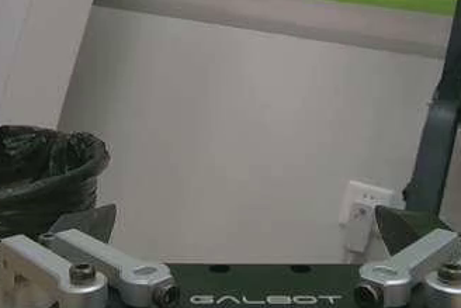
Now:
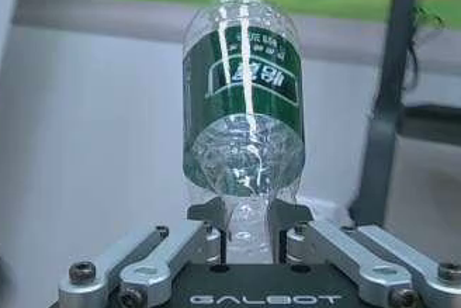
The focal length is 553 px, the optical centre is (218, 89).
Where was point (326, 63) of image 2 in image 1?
[390, 54]
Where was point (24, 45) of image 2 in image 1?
[104, 25]
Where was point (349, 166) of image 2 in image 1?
[408, 155]
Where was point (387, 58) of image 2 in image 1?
[451, 47]
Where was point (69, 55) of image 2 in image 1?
[144, 35]
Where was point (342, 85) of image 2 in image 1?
[405, 75]
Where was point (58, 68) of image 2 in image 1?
[133, 47]
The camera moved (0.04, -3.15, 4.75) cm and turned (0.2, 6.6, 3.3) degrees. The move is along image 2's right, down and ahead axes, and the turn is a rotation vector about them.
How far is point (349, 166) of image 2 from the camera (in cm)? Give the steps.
Same point in image 1: (408, 155)
Lens distortion: small
Without the rotation = (408, 155) rotated by (-0.2, -6.6, -3.3) degrees = (343, 146)
Disparity in y = 146 - 166 = -20 px
Pixels from centre = 146 - 89 = 57 px
Depth = (focal length * move down - pixels from centre * move ahead) / disparity = (553 * (-3.15) - 57 * 4.75) / (-20) = (-1741.95 - 270.75) / (-20) = -2012.7 / (-20) = 100.6 cm
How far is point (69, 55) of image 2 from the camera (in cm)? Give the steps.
Same point in image 1: (144, 35)
Lens distortion: small
Without the rotation = (144, 35) rotated by (-0.2, -6.6, -3.3) degrees = (75, 42)
Disparity in y = 42 - 55 = -13 px
Pixels from centre = 42 - 89 = -47 px
Depth = (focal length * move down - pixels from centre * move ahead) / disparity = (553 * (-3.15) - (-47) * 4.75) / (-13) = (-1741.95 - (-223.25)) / (-13) = -1518.7 / (-13) = 116.8 cm
